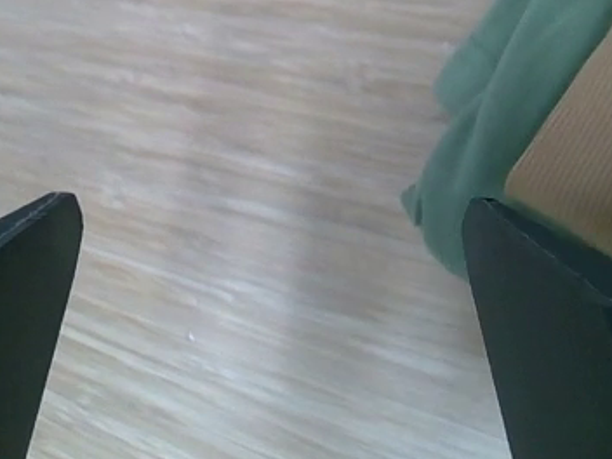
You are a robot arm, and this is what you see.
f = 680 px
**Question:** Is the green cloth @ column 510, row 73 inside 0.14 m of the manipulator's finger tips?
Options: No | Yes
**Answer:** Yes

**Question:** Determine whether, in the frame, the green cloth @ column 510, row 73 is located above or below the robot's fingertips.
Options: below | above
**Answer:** above

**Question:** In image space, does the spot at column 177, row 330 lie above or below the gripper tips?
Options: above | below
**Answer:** below

